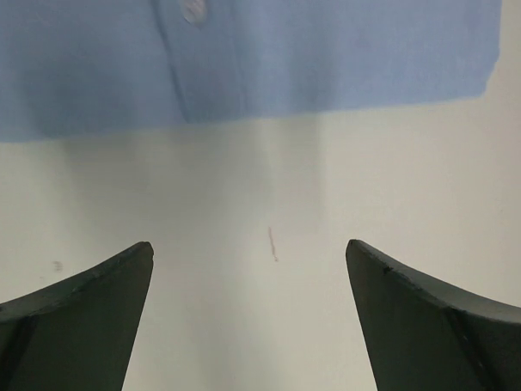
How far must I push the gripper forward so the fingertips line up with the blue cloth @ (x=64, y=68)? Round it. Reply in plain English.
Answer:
The blue cloth @ (x=64, y=68) lies ahead of the gripper tips, along the gripper axis, by 3 inches.
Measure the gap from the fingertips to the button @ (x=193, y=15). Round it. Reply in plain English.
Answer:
The button @ (x=193, y=15) is located 5 inches from the end effector's fingertips.
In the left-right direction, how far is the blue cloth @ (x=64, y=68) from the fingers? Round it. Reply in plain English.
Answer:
The arm's lateral step to align the jaws with the blue cloth @ (x=64, y=68) is 4 inches to the left.
